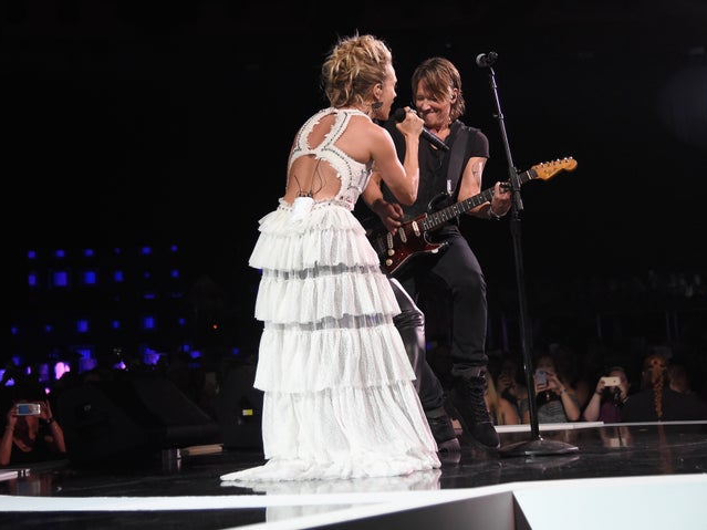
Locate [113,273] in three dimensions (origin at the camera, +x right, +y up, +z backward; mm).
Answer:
(-3979, -147, -28873)

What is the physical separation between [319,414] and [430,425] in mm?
1282

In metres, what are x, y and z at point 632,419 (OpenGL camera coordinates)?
(1.62, -0.90, -10.15)

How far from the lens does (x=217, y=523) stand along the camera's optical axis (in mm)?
3451

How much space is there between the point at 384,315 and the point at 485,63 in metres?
1.13

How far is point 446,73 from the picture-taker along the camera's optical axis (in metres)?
7.39

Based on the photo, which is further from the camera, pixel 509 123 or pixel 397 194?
pixel 509 123

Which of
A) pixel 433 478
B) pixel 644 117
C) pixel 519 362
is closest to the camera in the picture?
pixel 433 478

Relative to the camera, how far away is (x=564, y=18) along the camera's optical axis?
50.9 ft

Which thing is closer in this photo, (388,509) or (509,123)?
(388,509)

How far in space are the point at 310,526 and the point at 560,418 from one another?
25.0 ft

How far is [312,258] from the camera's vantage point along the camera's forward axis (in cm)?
550

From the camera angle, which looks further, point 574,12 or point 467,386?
point 574,12

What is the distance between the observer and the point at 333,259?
552 centimetres

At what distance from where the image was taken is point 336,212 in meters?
5.67

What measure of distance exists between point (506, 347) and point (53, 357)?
6413 mm

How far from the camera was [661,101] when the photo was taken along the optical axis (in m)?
17.7

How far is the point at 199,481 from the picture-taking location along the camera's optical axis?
212 inches

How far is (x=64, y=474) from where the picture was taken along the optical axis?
6908 mm

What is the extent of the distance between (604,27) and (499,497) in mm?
12420

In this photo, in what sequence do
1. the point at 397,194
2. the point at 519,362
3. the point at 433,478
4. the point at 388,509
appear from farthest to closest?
the point at 519,362 > the point at 397,194 > the point at 433,478 > the point at 388,509

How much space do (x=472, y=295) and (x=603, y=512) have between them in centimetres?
308

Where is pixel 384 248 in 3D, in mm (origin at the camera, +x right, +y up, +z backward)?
(123, 66, -6935)
